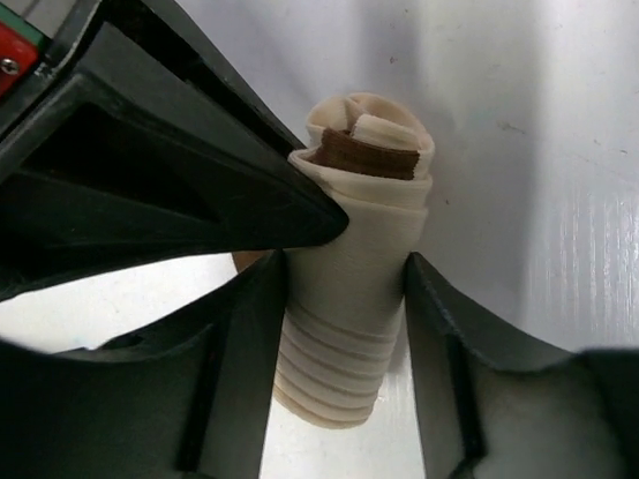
Input: from the fingertips, is the cream sock at column 344, row 313 under 4 cm away
Output: yep
